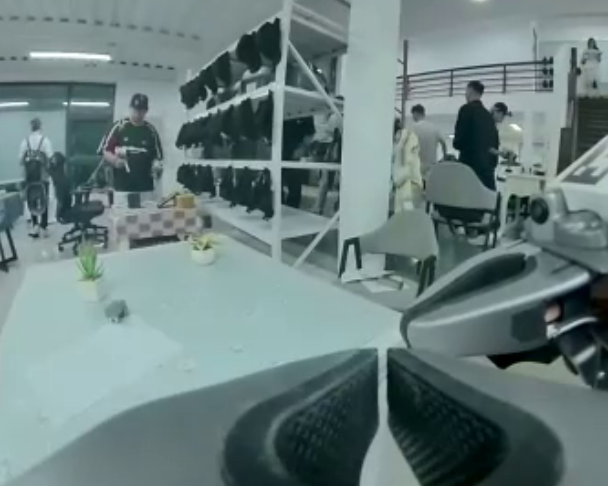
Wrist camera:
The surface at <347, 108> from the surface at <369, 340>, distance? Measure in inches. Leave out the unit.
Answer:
59.4
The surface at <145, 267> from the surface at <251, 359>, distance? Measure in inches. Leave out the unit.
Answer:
18.8
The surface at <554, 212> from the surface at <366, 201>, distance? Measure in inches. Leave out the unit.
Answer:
61.1
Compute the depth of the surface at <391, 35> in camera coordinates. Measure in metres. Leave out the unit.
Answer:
1.395
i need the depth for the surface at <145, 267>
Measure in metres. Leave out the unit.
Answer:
0.724
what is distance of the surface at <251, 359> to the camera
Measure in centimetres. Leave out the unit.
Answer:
40.6
